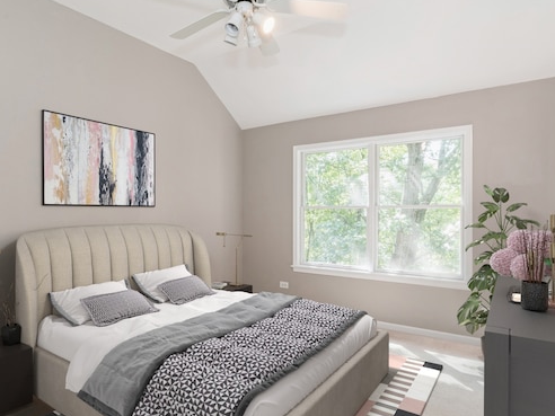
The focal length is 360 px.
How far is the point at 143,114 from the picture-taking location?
400 cm

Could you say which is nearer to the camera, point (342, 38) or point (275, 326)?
point (275, 326)

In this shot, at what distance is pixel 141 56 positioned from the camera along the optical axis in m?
3.96

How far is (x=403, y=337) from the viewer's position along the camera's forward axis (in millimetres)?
4093

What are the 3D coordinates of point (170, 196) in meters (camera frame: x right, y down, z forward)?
(-1.28, -0.13, 4.30)

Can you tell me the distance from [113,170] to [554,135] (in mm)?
4265

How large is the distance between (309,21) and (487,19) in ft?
4.98

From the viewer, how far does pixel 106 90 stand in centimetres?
363

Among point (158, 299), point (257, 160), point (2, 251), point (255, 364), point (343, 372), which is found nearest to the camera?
point (255, 364)

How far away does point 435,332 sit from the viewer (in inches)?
160

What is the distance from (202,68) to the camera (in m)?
4.64

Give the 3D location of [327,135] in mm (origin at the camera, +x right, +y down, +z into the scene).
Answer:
(650, -942, 4829)

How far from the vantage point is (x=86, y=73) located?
3457mm

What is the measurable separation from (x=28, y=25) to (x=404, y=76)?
355 cm

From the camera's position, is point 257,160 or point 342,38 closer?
point 342,38

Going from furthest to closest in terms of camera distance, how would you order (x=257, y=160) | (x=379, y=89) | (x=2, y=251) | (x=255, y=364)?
(x=257, y=160), (x=379, y=89), (x=2, y=251), (x=255, y=364)

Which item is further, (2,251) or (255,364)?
(2,251)

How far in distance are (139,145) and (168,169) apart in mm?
474

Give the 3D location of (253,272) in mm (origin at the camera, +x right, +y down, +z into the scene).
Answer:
(-368, 961, 5388)

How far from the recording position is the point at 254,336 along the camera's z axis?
2402 mm

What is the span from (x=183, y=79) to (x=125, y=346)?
3.34 m

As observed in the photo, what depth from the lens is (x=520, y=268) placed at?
5.02 feet

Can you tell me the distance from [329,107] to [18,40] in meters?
3.29
